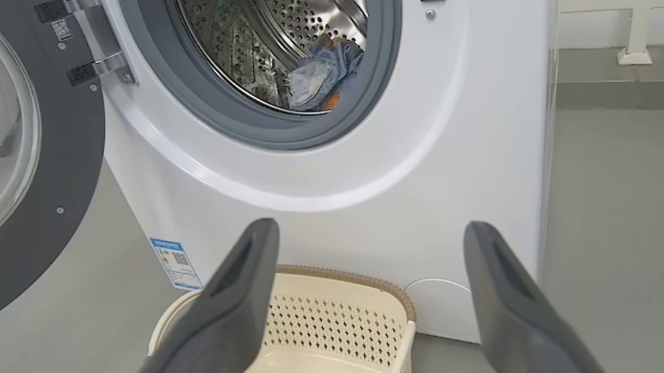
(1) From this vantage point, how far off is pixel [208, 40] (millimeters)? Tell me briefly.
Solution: 629mm from the camera.
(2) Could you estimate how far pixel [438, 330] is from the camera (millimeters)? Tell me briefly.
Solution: Close to 584mm.
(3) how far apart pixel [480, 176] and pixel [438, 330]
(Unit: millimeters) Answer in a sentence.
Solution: I get 237mm.
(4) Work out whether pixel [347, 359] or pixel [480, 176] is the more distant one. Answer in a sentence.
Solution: Pixel [347, 359] is further.
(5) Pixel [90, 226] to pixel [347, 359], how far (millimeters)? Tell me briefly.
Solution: Approximately 743mm.
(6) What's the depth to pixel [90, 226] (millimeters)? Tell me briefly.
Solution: Approximately 1081mm.
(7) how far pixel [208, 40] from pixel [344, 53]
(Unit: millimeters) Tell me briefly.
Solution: Around 186mm.
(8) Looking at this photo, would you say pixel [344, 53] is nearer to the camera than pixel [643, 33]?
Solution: Yes
